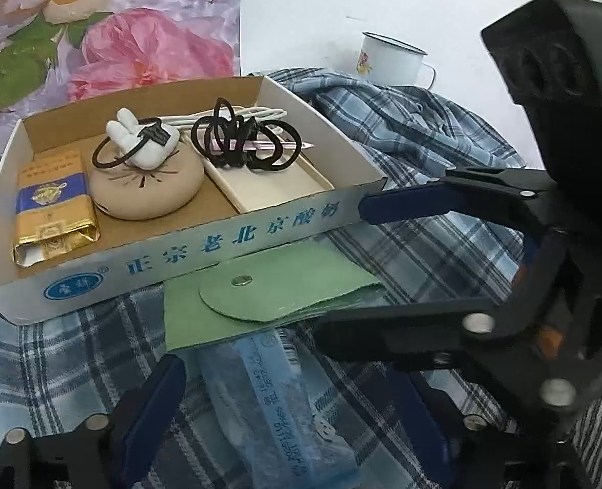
Question: Of the point at column 212, row 191 and the blue plastic packet, which one is farther from the camera? Answer in a sentence.
Answer: Of the blue plastic packet and the point at column 212, row 191, the more distant from the viewpoint is the point at column 212, row 191.

Question: Find the depth of the point at column 64, row 144. Answer in a sentence.
Answer: The point at column 64, row 144 appears at a camera distance of 21.2 cm.

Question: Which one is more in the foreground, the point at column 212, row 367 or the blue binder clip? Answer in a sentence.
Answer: I can't tell, because I don't see any blue binder clip.

Question: Give the pixel coordinates of a cardboard box.
Answer: column 183, row 261

